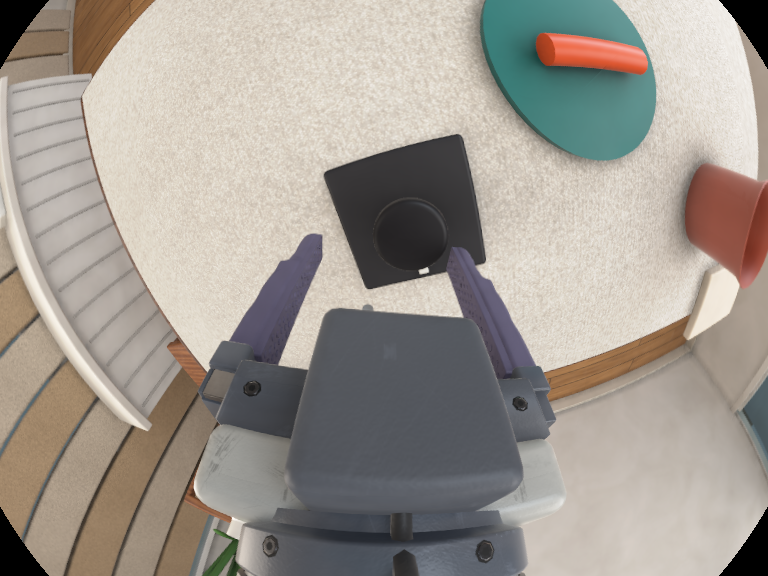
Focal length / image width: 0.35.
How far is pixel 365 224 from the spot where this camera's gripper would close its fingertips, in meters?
0.050

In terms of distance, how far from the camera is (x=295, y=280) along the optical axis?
115mm

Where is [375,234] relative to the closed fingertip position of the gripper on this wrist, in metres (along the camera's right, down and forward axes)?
(-0.007, -0.010, -0.005)

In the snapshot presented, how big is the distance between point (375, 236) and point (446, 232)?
0.044 m

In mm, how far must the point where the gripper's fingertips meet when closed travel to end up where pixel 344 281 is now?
83

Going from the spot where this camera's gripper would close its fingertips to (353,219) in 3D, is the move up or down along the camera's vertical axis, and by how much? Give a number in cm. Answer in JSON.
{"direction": "up", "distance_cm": 3.1}

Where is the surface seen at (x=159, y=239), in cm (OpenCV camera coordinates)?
(-26.1, -5.6, 22.9)

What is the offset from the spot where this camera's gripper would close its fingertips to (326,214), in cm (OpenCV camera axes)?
(-4.8, -3.7, 4.1)

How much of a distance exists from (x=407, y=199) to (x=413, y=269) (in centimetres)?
4.6

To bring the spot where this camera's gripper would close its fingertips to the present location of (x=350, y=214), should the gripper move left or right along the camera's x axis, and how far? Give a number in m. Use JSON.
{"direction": "left", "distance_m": 0.028}

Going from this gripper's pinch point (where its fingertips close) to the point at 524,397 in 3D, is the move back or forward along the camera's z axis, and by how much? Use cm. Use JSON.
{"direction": "back", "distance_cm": 10.7}

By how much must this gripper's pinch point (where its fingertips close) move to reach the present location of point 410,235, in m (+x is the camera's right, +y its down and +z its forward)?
(0.015, -0.009, -0.007)

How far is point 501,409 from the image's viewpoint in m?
0.034

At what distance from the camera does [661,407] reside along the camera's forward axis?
0.985 m

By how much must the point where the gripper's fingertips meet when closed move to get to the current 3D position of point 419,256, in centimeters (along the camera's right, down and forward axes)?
(2.1, 0.3, 0.0)

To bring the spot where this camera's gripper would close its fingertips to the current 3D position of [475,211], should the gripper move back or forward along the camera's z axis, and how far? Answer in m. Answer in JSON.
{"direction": "forward", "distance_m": 0.026}

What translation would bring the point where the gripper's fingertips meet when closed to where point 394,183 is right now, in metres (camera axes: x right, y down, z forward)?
(0.006, -0.055, 0.021)

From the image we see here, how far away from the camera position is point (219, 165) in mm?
188

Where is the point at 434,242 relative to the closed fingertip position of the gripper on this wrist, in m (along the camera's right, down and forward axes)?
(0.030, -0.005, -0.006)

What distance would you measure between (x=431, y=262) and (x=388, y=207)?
0.045 meters
